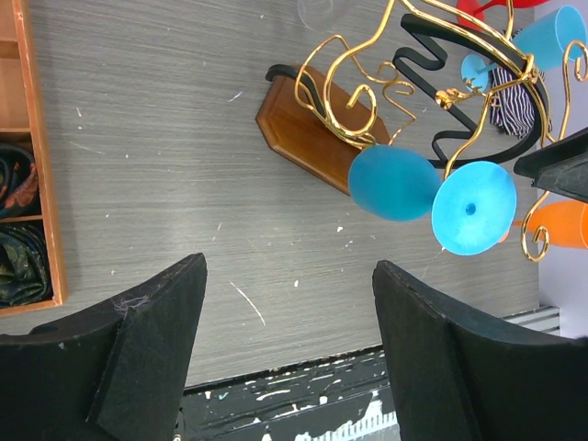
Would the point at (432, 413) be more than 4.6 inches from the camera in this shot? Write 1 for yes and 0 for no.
0

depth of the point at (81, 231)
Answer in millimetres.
Approx. 401 millimetres.

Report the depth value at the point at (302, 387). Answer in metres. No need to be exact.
Approx. 0.52 metres.

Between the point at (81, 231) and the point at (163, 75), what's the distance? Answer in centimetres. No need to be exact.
Approx. 21 centimetres.

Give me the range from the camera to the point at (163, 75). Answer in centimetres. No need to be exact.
Approx. 44 centimetres.

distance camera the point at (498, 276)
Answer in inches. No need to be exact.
Approx. 28 inches.

